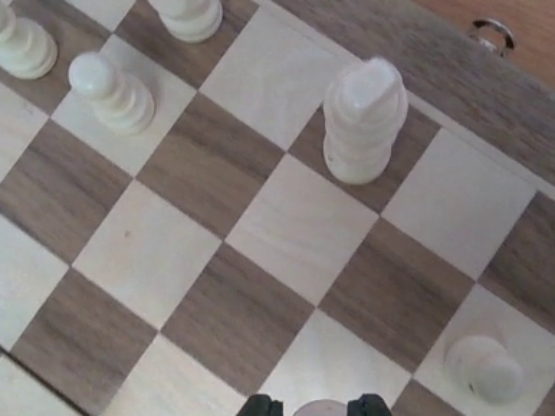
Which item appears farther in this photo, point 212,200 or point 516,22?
point 516,22

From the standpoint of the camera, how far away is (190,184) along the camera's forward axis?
0.512ft

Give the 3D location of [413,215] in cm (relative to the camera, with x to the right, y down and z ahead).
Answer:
(3.6, 0.2, 14.9)

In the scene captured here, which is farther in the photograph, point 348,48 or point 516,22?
point 516,22

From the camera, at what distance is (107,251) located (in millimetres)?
156

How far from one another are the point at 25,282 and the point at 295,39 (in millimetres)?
100

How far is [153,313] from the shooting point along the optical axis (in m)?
0.15

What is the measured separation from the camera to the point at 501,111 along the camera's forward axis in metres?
0.15

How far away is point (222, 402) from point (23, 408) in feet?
0.18

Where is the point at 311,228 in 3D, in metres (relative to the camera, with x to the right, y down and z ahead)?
(0.009, 0.005, 0.151)

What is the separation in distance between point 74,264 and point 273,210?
0.186 ft

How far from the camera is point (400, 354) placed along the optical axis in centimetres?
14.4

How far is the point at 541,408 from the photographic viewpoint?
13.9 cm

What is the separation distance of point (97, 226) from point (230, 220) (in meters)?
0.04

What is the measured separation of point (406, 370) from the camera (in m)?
0.14

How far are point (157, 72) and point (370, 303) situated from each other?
87 mm

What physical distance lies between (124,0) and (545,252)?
13.6cm

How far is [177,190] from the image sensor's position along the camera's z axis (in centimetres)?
15.6

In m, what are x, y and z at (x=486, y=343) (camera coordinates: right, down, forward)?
(0.052, 0.034, 0.137)

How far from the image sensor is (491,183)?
14.8 cm

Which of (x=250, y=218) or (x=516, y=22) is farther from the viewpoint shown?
(x=516, y=22)
